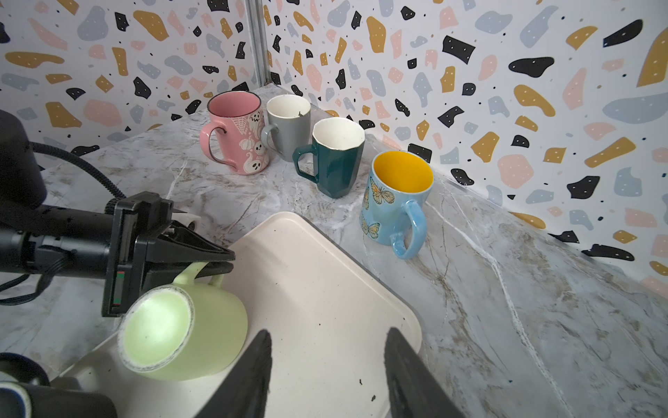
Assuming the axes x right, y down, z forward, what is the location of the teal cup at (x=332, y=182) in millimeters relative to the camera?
7, -38, 391
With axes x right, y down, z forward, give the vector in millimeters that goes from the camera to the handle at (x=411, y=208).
102, 2, 290
